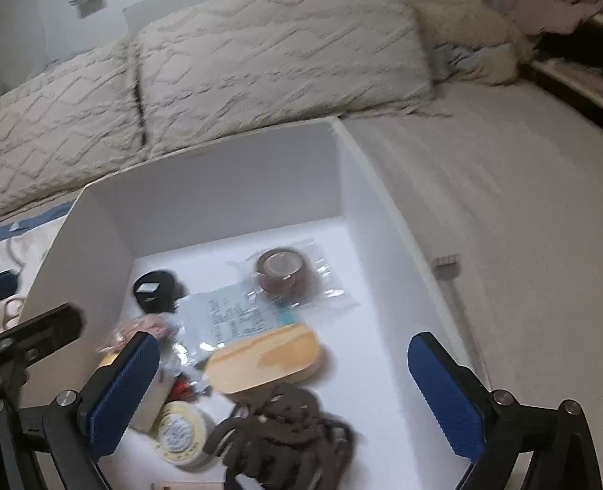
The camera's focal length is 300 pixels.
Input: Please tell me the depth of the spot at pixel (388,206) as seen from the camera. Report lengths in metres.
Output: 0.156 metres.
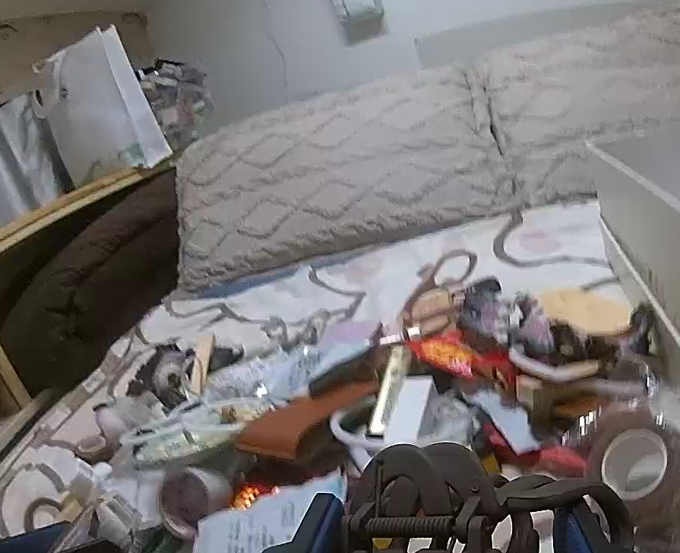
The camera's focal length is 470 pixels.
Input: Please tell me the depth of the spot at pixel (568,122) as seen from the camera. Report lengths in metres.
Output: 0.707 metres.
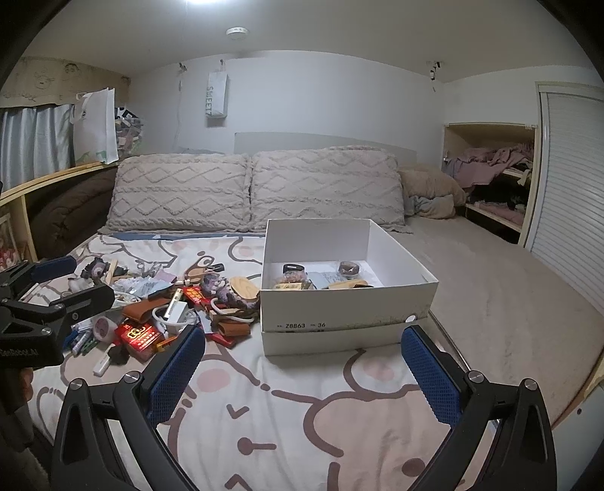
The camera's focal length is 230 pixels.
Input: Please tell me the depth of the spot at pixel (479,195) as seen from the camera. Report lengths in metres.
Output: 1.103 metres.
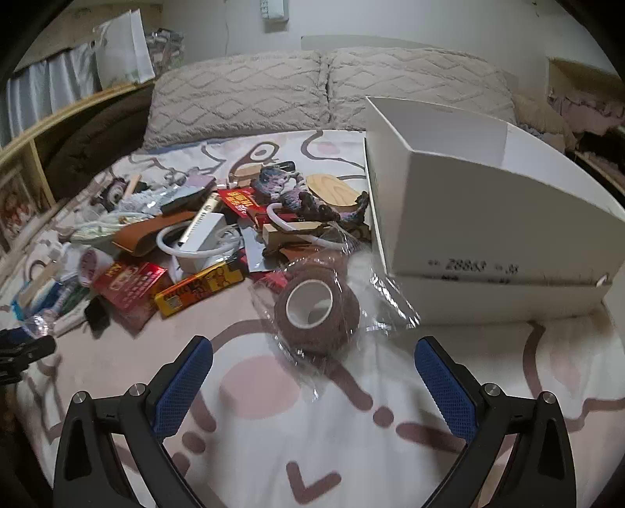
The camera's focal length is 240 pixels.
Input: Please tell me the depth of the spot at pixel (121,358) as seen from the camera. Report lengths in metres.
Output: 0.133 metres.
